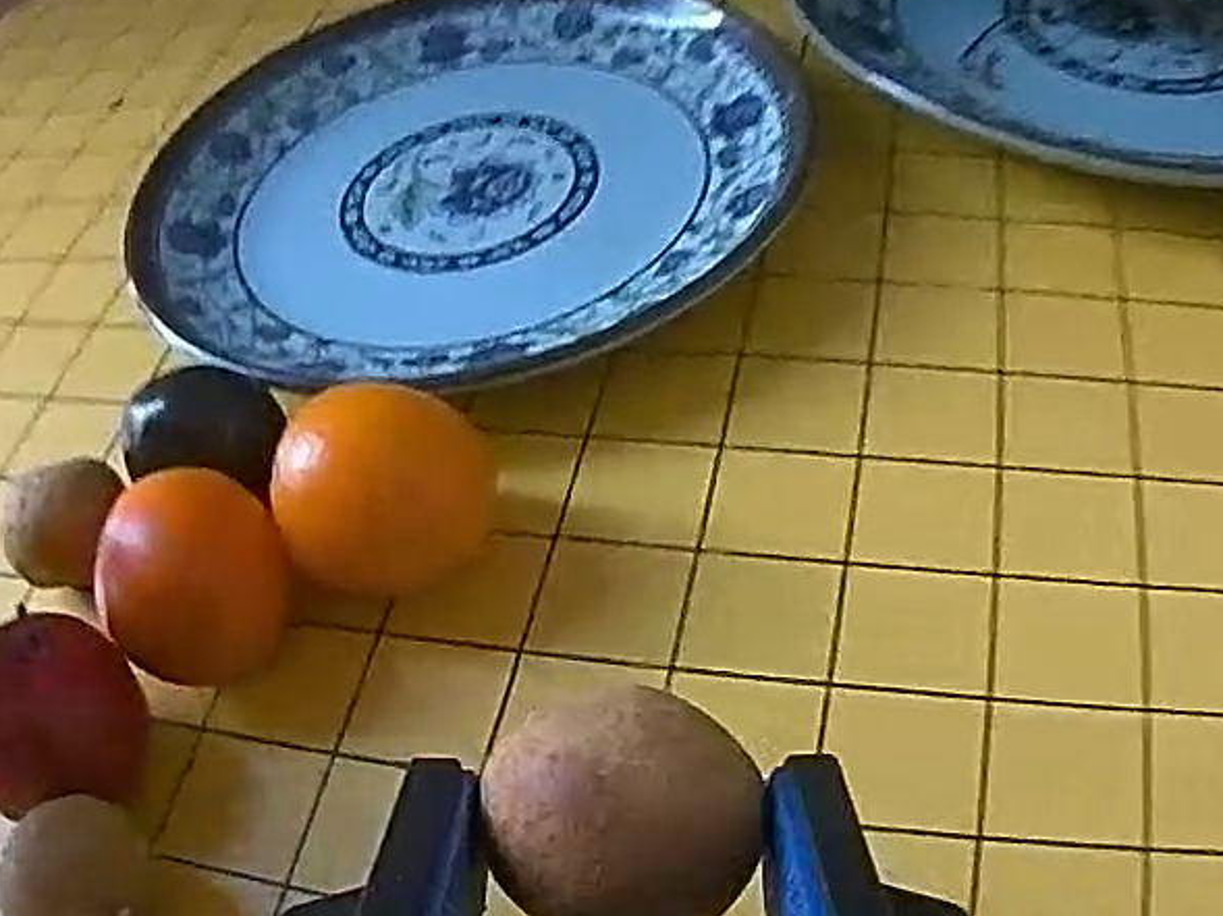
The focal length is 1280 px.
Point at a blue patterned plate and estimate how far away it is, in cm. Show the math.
Location: (482, 181)
Opposite edges: (128, 266), (807, 106)
Apparent size = sqrt((807 - 128)^2 + (266 - 106)^2) = 698 px
True size ≈ 14.6 cm
Distance from the camera = focal length * true size / apparent size = 1280 * 14.6 / 698 = 26.8 cm
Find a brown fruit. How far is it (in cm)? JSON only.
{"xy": [621, 800], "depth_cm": 10.9}
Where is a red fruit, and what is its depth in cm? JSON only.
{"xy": [44, 707], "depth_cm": 16.5}
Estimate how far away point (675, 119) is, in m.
0.277
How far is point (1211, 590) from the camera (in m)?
0.185
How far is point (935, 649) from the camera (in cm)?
18.5
